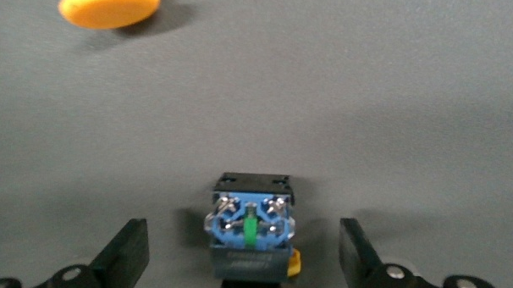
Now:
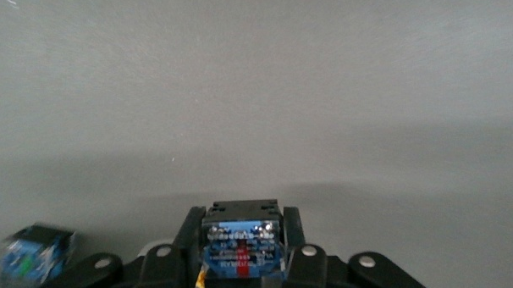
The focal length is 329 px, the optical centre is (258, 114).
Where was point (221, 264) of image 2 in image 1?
moved
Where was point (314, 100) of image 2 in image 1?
out of view
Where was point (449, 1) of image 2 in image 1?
out of view
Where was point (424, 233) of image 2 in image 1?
out of view
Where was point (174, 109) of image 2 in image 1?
out of view
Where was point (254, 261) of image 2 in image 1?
moved
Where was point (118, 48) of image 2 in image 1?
out of view
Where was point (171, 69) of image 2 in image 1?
out of view
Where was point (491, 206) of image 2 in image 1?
out of view
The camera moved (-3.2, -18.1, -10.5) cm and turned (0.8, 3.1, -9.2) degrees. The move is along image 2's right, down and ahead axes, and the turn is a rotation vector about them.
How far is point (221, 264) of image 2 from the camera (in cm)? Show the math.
Same point in image 1: it moved, so can't triangulate
Depth by eye: about 13.7 cm
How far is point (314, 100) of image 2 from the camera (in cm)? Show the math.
Same point in image 1: out of view, so can't triangulate
Depth by eye: about 24.4 cm
